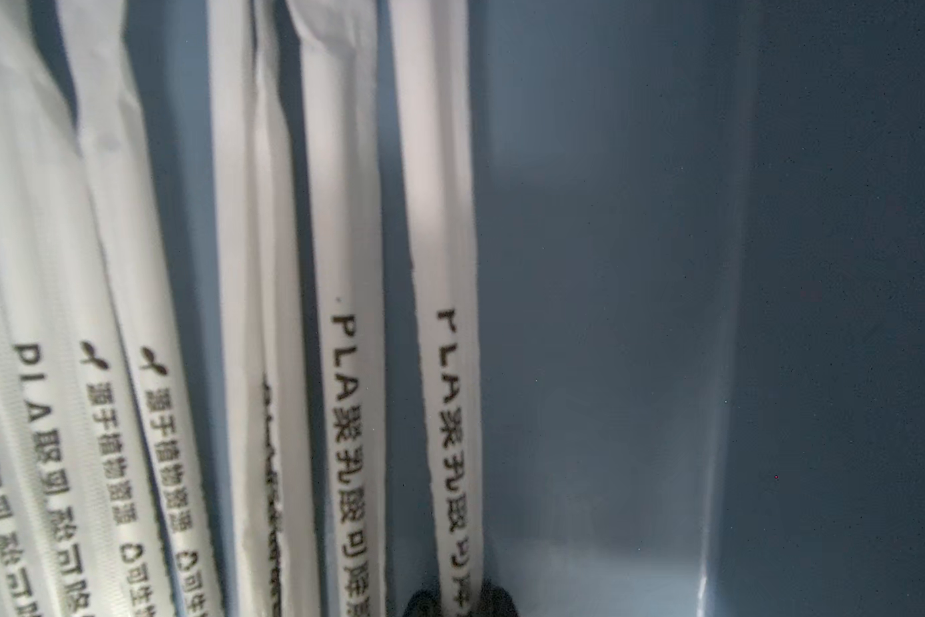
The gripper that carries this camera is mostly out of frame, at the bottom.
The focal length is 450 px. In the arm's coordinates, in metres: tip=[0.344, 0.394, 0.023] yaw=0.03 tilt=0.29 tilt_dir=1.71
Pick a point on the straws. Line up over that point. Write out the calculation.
Straws: at (454, 459)
Spot straight below the gripper: (456, 606)
Error right in the picture ≈ 0.000 m
Error up in the picture ≈ 0.033 m
Picture right, in the arm's axes = (cos(yaw), sin(yaw)) = (cos(0.03), sin(0.03)) = (1.000, 0.030)
Picture up, in the arm's axes = (-sin(yaw), cos(yaw)) = (-0.030, 1.000)
Move = error right × picture right + error up × picture up = 0.000 × (1.000, 0.030) + 0.033 × (-0.030, 1.000) = (-0.001, 0.033) m
New position = tip + move = (0.344, 0.394) + (-0.001, 0.033) = (0.343, 0.427) m
Length of the move = √((-0.001)² + 0.033²) = 0.033 m
Already lined up (within 0.02 m)? 0.033 ≥ 0.02, so no
